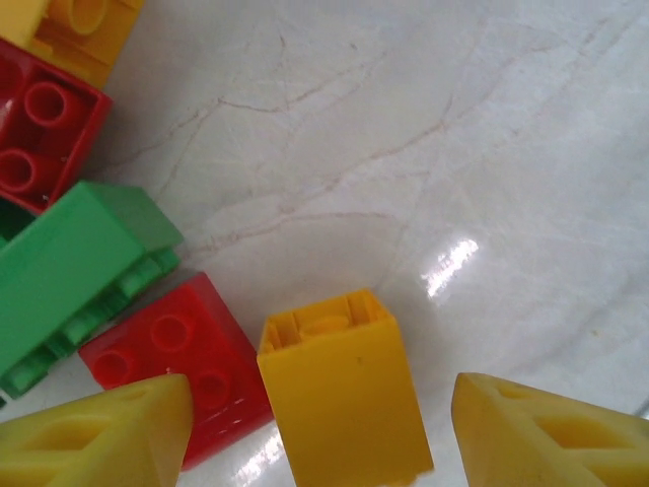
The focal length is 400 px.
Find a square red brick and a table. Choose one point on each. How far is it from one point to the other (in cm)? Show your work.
Square red brick: at (177, 355), depth ≈ 9.9 cm
Table: at (426, 152), depth ≈ 11.4 cm
Difference across the image ≈ 8.5 cm
Depth difference = 11.4 - 9.9 = 1.5 cm
Distance = √(difference across the image² + depth difference²) = √(8.5² + 1.5²) = 8.6 cm
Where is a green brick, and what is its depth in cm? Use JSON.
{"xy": [72, 270], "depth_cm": 8.2}
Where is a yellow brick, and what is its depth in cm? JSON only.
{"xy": [344, 396], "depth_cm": 8.8}
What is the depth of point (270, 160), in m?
0.111
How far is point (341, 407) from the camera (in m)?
0.088
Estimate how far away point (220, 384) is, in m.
0.099
